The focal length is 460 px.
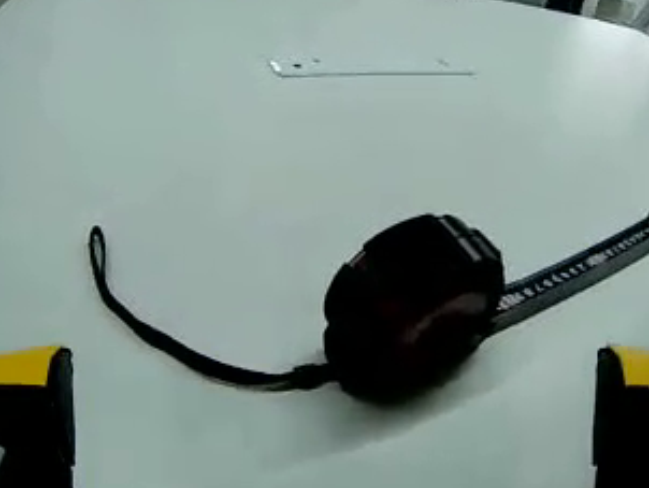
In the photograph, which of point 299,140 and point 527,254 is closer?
point 527,254

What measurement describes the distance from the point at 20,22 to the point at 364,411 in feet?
2.479

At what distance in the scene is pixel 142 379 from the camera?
0.680ft

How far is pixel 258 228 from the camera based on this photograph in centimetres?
30.0

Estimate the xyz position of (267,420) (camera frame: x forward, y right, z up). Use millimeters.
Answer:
(204, -27, -85)

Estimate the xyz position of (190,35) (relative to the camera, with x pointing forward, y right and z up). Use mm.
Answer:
(569, -195, 284)

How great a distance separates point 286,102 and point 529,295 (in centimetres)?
30.4

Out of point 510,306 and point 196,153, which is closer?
point 510,306

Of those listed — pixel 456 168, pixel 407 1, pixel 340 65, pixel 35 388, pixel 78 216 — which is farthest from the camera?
pixel 407 1

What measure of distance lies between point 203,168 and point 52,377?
0.877ft

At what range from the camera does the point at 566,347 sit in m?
0.251

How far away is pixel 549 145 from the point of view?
0.459 meters

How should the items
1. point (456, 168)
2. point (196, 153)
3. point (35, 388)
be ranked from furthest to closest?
point (456, 168), point (196, 153), point (35, 388)

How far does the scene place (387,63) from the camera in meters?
0.571

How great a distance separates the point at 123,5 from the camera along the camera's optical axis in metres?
0.659

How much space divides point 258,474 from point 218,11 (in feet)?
2.300

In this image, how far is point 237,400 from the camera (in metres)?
0.209

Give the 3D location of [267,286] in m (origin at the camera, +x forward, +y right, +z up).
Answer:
(0.265, -0.033, -0.026)

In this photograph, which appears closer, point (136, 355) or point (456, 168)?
point (136, 355)

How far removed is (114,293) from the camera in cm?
24.1

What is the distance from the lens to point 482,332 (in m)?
0.227

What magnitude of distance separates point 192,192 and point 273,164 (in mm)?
73

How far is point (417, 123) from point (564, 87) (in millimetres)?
364
